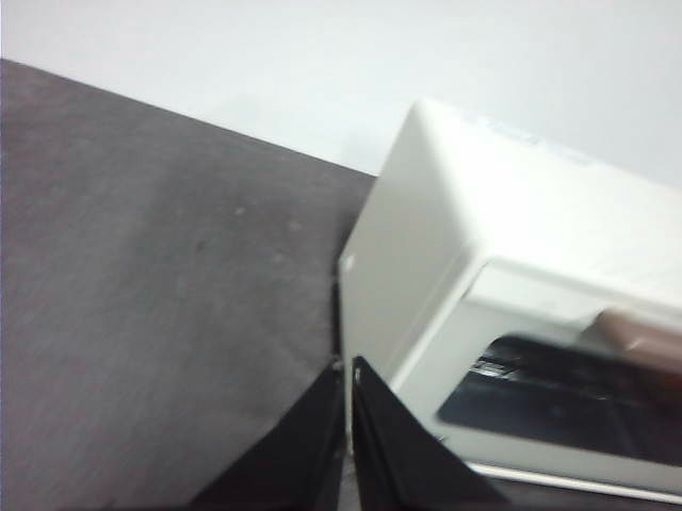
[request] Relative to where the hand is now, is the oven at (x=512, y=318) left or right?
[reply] right
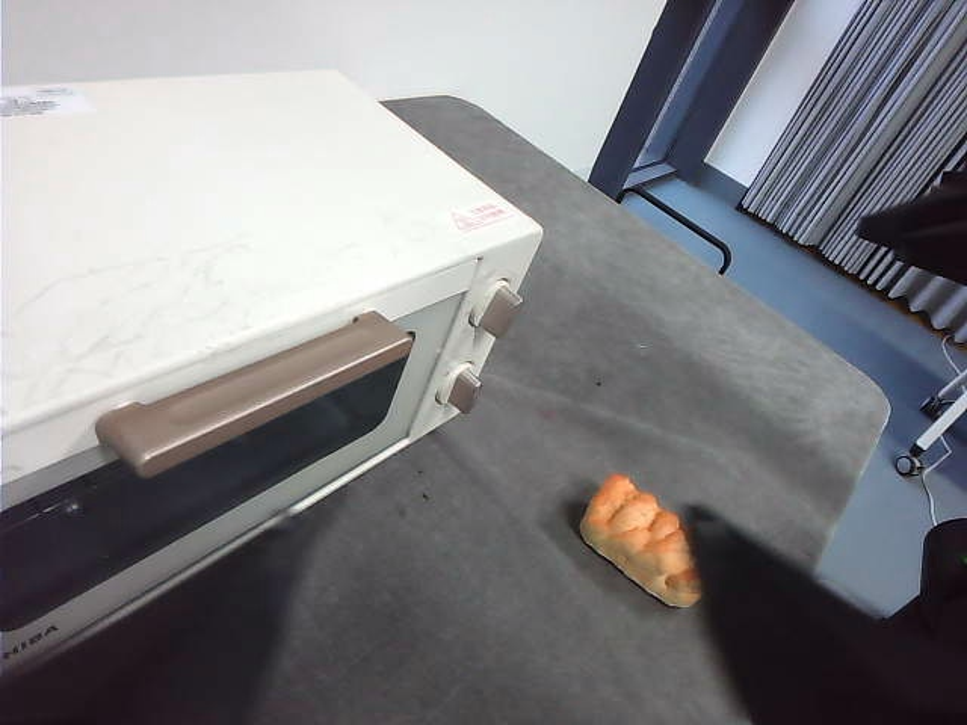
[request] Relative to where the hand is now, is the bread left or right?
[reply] right
